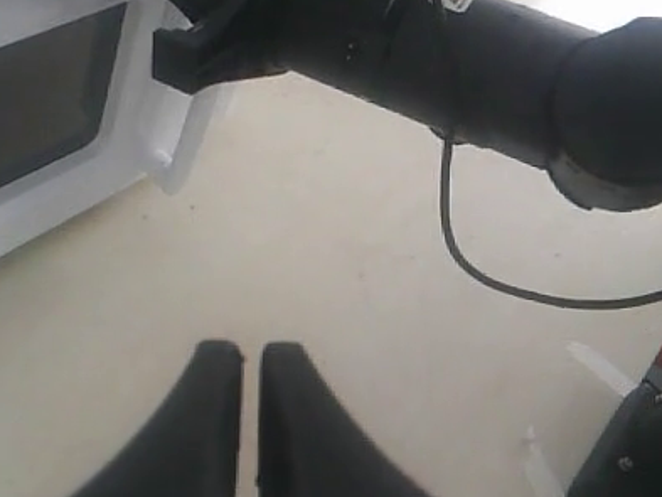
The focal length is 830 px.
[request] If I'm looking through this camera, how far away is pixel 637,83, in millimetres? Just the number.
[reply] 324
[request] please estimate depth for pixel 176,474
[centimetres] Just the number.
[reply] 7.8
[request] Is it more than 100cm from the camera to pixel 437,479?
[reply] nope
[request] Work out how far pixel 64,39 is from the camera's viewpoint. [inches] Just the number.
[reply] 15.5
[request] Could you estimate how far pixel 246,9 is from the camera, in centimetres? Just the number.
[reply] 34.3
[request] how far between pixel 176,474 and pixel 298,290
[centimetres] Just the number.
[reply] 54.0
